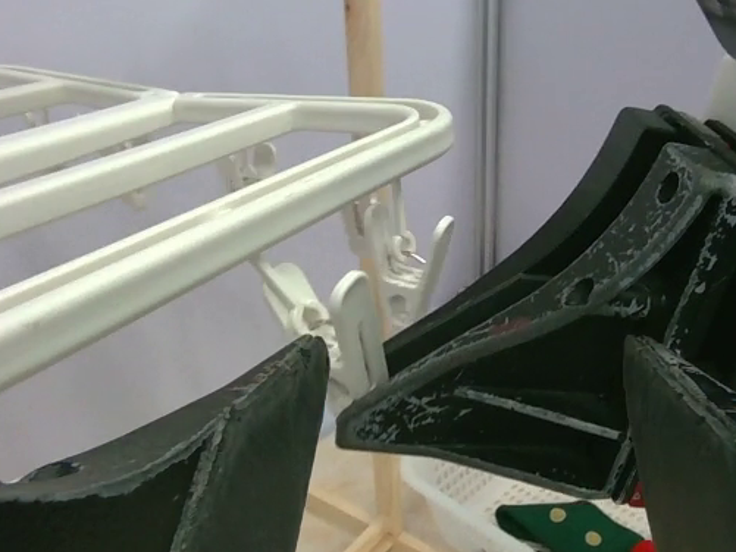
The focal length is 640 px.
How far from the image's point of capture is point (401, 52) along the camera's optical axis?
0.815 meters

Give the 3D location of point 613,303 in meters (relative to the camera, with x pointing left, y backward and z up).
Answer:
(-0.059, -0.145, -0.007)

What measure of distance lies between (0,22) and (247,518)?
1.770 ft

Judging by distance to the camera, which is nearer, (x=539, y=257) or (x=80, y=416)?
(x=539, y=257)

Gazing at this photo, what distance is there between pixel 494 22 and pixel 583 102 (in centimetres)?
18.3

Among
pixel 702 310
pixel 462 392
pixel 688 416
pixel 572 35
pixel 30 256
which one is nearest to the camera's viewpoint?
pixel 688 416

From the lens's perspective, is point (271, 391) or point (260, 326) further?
point (260, 326)

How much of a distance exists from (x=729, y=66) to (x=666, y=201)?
48 mm

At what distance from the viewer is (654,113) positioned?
16.4 centimetres

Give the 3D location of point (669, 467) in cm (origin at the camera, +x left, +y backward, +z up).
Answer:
(-5.3, -10.6, -3.4)

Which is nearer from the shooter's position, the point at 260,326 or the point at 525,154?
the point at 260,326

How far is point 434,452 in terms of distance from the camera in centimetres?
18.3

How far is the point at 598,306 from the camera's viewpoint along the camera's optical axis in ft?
0.475

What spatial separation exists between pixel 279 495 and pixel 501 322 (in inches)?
2.87

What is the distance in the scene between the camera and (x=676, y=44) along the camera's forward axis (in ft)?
2.360

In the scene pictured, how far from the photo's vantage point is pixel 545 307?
0.509ft

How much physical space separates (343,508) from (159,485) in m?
0.655

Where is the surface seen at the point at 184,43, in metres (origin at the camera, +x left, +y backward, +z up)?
(0.166, -0.616, 0.215)

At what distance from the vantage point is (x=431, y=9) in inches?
32.75

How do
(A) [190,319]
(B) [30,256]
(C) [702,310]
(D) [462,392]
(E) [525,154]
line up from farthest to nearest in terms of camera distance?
(E) [525,154], (A) [190,319], (B) [30,256], (D) [462,392], (C) [702,310]

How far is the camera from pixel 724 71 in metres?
0.154

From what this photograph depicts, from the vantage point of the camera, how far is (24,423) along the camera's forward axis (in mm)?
618

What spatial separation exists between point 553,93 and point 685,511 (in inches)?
33.38
